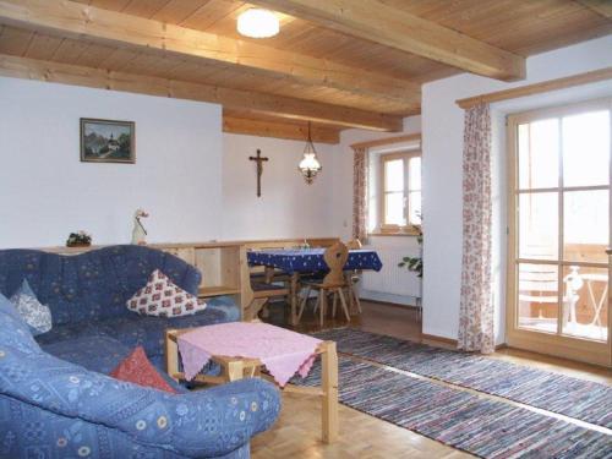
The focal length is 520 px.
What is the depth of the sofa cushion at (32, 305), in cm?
316.0
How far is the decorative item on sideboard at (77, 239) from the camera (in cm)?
418.0
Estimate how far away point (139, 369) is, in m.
1.824
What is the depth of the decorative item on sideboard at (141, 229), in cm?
448.4
